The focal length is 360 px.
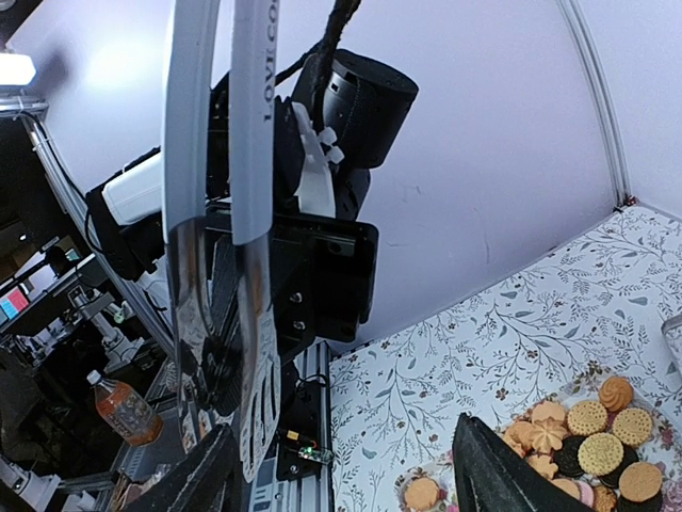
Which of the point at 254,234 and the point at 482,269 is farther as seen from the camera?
the point at 482,269

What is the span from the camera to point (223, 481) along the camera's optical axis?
2.95 inches

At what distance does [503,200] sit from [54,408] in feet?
11.89

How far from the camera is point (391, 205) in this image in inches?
24.89

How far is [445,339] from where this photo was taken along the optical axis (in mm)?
564

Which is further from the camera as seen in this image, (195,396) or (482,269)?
(482,269)

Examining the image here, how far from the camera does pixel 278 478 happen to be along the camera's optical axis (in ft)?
1.47

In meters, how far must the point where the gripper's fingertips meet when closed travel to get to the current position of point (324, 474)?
0.42

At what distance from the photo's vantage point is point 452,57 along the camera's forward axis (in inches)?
21.17

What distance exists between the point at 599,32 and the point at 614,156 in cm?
25.9

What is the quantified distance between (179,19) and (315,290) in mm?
139

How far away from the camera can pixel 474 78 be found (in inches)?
21.75

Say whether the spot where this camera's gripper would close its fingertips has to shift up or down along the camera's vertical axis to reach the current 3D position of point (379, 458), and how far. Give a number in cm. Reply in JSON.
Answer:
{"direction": "down", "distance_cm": 21.3}

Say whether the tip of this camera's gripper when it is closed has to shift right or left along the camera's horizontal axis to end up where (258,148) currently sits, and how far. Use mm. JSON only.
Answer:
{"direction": "left", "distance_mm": 21}

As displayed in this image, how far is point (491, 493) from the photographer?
0.205ft

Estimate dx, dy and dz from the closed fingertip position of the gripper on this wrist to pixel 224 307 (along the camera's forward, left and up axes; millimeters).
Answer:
(55, 52, 29)

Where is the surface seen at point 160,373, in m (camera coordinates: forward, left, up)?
(0.971, 0.553, -0.363)

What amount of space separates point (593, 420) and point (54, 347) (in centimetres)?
388.6

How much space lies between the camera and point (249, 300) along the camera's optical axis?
9.8 cm

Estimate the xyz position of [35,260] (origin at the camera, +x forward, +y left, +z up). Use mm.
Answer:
(2893, 3237, -70)

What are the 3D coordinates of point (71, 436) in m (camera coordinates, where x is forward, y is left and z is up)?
(2.075, 2.144, -1.447)

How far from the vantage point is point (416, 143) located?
0.59 m

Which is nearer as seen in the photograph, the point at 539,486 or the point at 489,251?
the point at 539,486

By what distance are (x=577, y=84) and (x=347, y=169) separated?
632mm

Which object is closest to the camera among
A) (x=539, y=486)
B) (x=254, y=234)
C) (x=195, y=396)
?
(x=539, y=486)

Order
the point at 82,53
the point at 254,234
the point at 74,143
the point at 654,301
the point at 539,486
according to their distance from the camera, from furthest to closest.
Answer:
the point at 74,143
the point at 82,53
the point at 654,301
the point at 254,234
the point at 539,486

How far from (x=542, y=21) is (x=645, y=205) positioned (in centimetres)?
41.9
